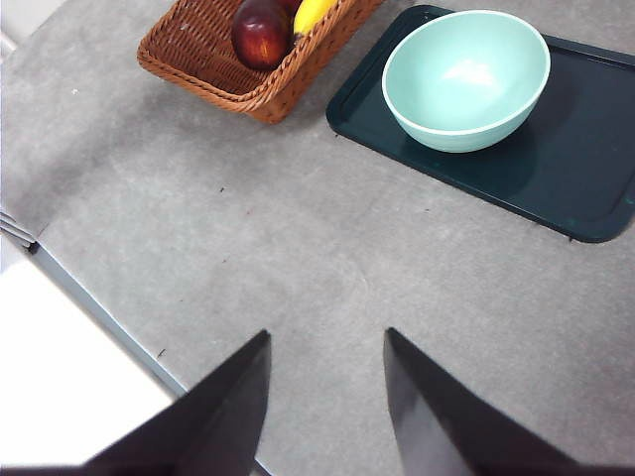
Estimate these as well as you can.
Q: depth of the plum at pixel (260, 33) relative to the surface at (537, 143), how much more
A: About 70 mm further away.
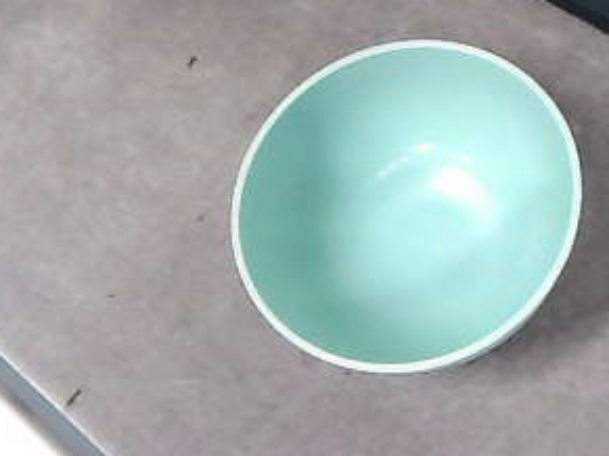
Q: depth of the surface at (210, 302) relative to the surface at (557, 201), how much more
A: About 79 mm further away.
